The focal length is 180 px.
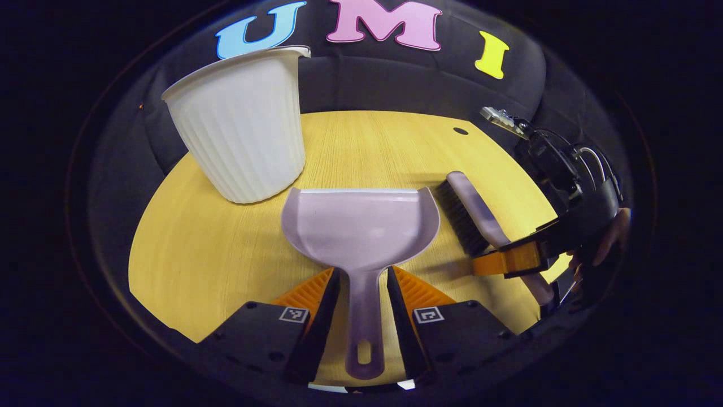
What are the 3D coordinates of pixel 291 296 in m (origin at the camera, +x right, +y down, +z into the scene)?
(-0.044, 0.065, 0.096)

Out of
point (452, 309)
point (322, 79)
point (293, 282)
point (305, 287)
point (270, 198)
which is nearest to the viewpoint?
point (452, 309)

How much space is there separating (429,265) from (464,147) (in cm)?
35.6

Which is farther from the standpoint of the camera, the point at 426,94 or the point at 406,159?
the point at 426,94

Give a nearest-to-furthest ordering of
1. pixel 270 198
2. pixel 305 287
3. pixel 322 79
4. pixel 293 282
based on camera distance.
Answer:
pixel 305 287 < pixel 293 282 < pixel 270 198 < pixel 322 79

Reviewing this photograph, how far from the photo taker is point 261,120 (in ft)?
0.492

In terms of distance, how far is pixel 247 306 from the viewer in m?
0.071

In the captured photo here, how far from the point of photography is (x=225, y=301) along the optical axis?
145 mm

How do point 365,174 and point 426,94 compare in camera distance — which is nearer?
point 365,174

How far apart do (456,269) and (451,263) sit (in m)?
0.011

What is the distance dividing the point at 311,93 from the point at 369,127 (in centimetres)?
23.1

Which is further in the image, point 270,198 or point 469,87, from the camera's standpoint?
point 469,87

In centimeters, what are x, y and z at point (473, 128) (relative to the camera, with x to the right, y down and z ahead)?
(39.8, -31.7, 49.3)

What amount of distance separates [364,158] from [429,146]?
15.9cm

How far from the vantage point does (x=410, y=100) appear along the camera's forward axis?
0.483m

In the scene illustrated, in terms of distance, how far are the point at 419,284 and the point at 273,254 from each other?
16.9cm

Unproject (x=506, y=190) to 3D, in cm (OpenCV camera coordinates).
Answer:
(30.1, -3.9, 28.2)

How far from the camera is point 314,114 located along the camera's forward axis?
48.4 cm

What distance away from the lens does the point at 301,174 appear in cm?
28.8

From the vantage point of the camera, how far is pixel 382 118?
46.6cm

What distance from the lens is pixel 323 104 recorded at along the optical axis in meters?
0.472

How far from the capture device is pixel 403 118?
1.565 ft

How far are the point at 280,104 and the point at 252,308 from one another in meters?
0.210
